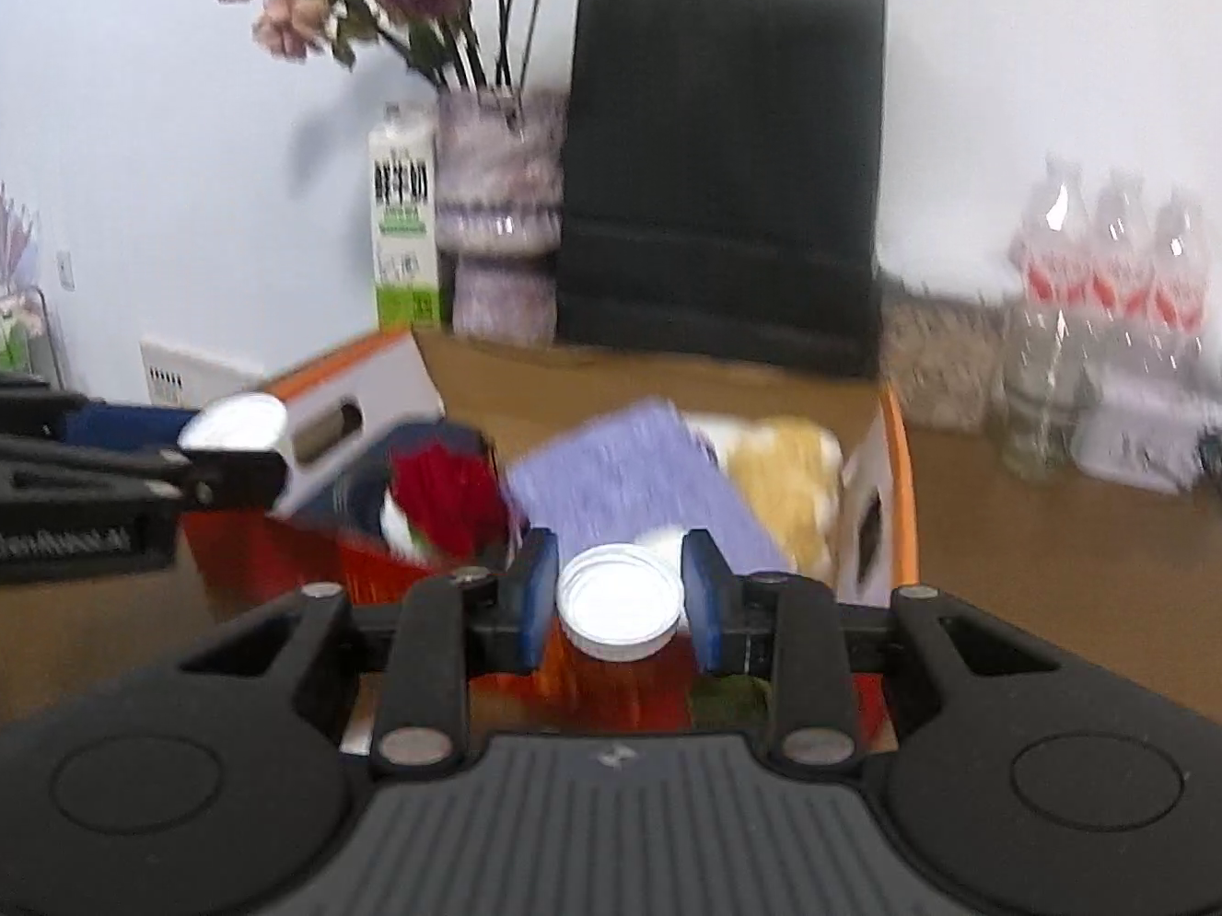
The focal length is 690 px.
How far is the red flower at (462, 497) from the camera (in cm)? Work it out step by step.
True size ≈ 4.4 cm
Edge pixels: (406, 515), (498, 486)
Size in the image = √((498 − 406)² + (515 − 486)²) = 96 px
Depth = focal length × true size ÷ size in the image = 690 × 4.4 ÷ 96 = 31.6 cm
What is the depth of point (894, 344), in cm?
49.0
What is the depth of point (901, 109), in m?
0.520
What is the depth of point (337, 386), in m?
0.398
